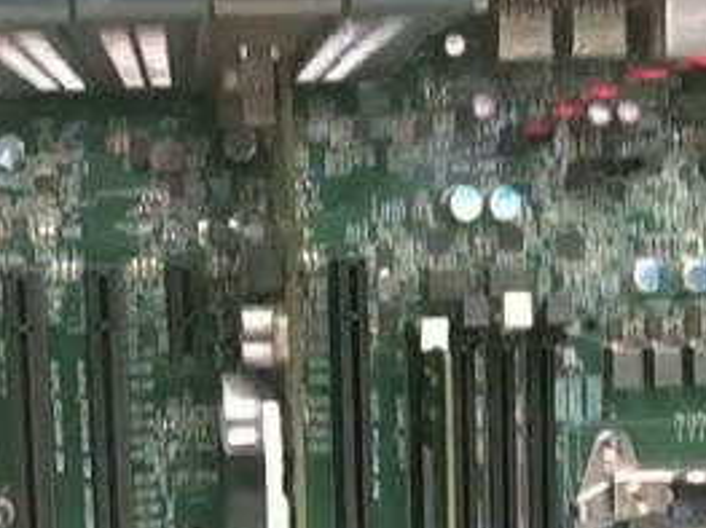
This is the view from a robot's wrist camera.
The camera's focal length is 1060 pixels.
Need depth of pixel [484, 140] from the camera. Approx. 275 mm
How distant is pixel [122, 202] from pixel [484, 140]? Approx. 93 mm
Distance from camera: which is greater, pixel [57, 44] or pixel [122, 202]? Pixel [122, 202]
